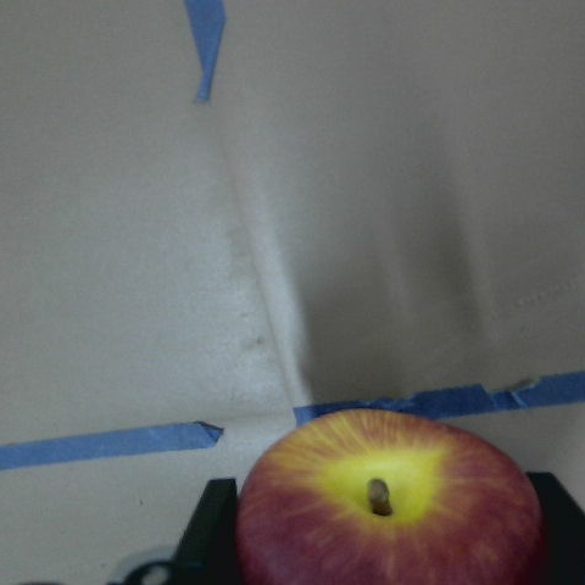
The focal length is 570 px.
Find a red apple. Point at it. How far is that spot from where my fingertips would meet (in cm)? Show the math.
Where the fingertips would meet: at (378, 498), depth ~ 16.0 cm
Red apple: at (460, 521), depth ~ 11.7 cm
Ahead = object depth - fingertip depth = 11.7 - 16.0 = -4.3 cm
Right of the fingertips ~ 1.4 cm
Down from the fingertips ~ -1.1 cm
Straight-line distance = sqrt(ahead**2 + right**2 + down**2) = sqrt((-4.3)**2 + 1.4**2 + (-1.1)**2) = 4.7 cm
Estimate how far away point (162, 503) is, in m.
0.200
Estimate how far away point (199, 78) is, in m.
0.150
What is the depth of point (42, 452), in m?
0.201
